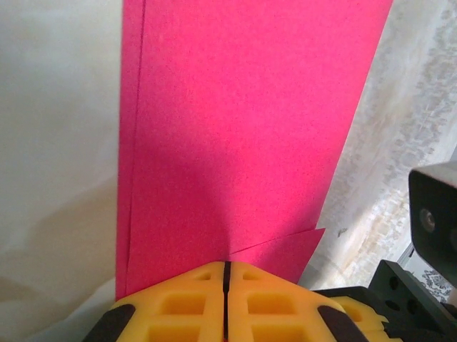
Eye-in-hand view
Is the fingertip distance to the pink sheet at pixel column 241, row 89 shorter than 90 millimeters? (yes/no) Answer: Yes
